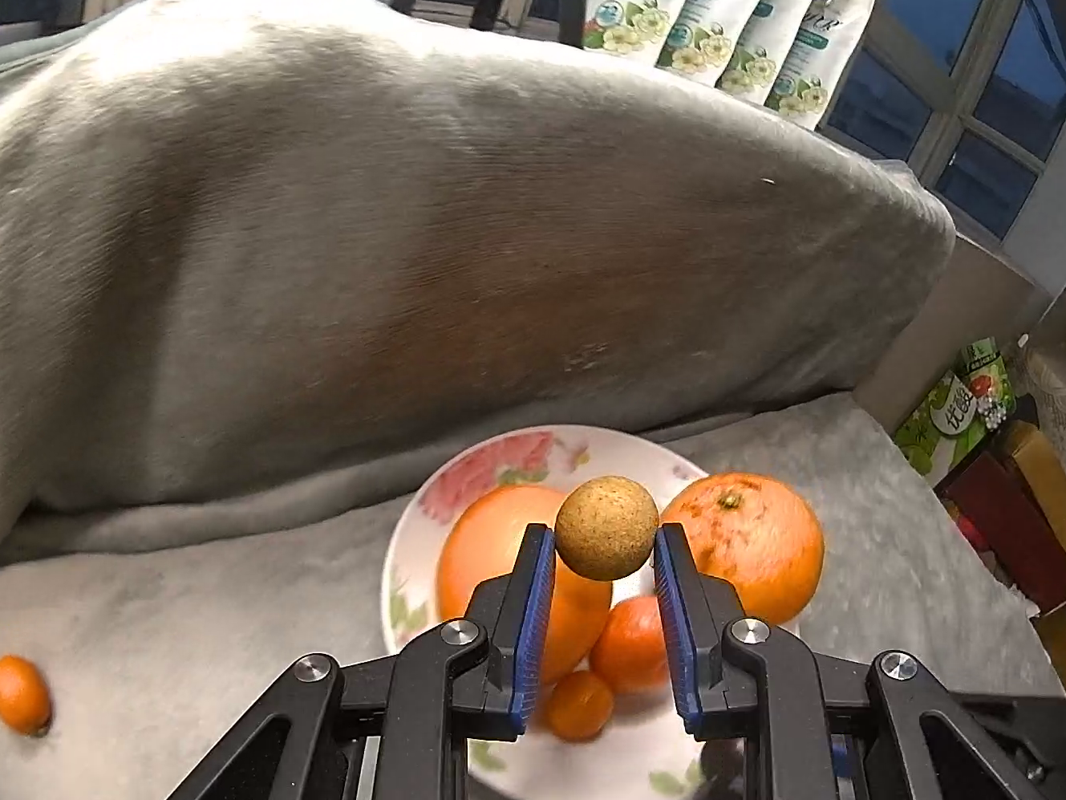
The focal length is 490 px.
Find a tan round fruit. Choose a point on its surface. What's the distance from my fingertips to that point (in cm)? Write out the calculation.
Where the fingertips would meet: pixel (604, 540), depth ~ 13.1 cm
Tan round fruit: pixel (605, 526), depth ~ 11.4 cm
Forward = object depth - fingertip depth = 11.4 - 13.1 = -1.7 cm
Right of the fingertips ~ 0.0 cm
Down from the fingertips ~ -0.8 cm
Total distance = sqrt(forward**2 + right**2 + down**2) = sqrt((-1.7)**2 + 0.0**2 + (-0.8)**2) = 1.9 cm
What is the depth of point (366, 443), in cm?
19.9
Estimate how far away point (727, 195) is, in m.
0.191
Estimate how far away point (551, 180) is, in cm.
14.7
